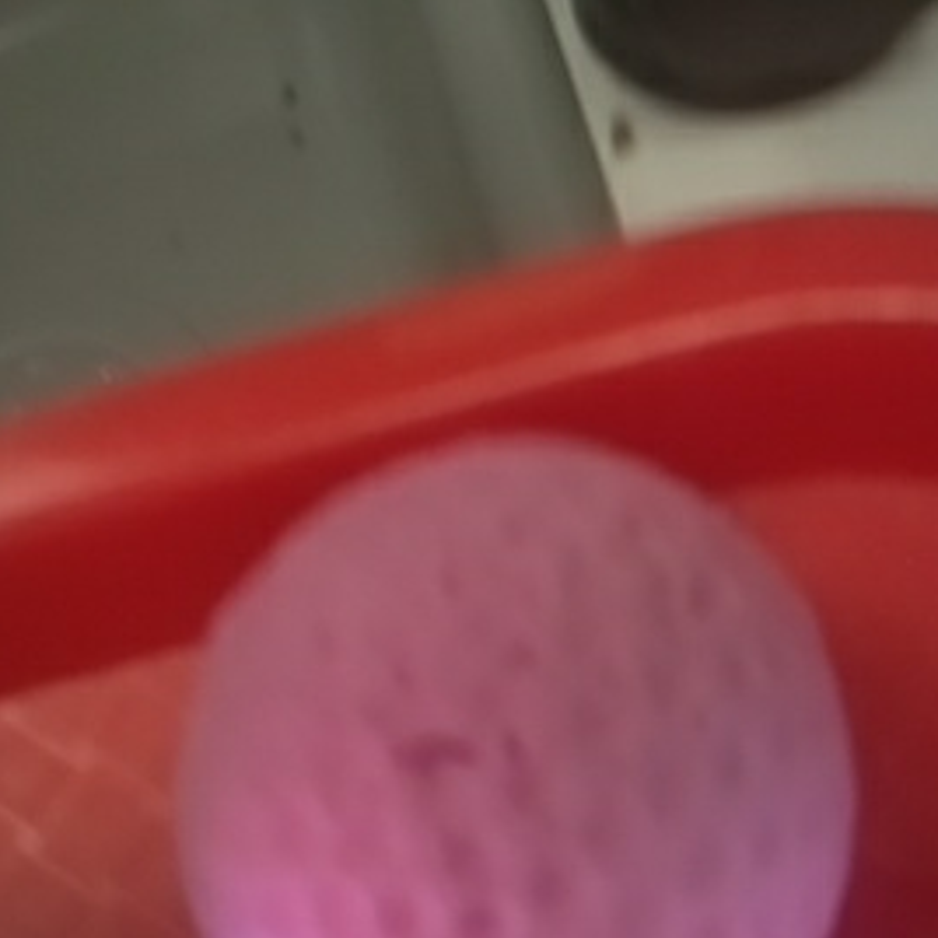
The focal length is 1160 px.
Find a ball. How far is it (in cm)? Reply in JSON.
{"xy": [516, 782], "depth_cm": 5.4}
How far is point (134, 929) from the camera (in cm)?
8.8
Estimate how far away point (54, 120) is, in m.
0.181
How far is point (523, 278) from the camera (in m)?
0.086
